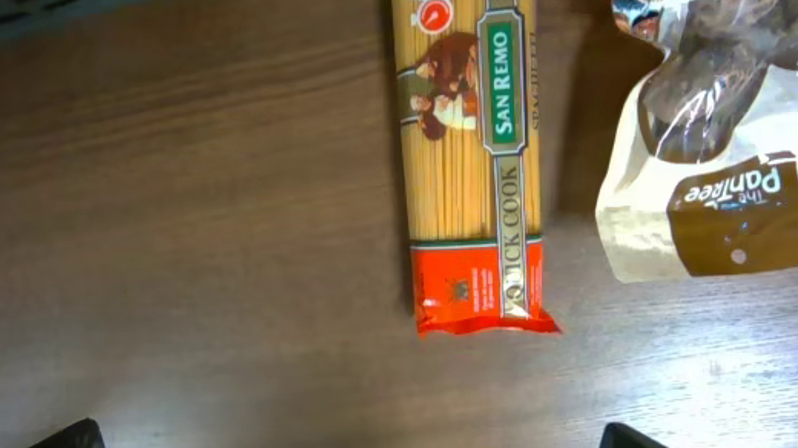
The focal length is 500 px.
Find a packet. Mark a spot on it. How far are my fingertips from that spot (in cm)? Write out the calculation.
Where the fingertips would meet: at (352, 447), depth ≈ 9.5 cm
Packet: at (465, 28), depth ≈ 28.3 cm
Forward = object depth - fingertip depth = 28.3 - 9.5 = 18.8 cm
Right of the fingertips ≈ 6.4 cm
Down from the fingertips ≈ -17.0 cm
Distance = √(forward² + right² + down²) = √(18.8² + 6.4² + (-17.0)²) = 26.1 cm
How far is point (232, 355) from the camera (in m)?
0.383
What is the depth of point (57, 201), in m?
0.389
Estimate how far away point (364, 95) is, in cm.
33.3
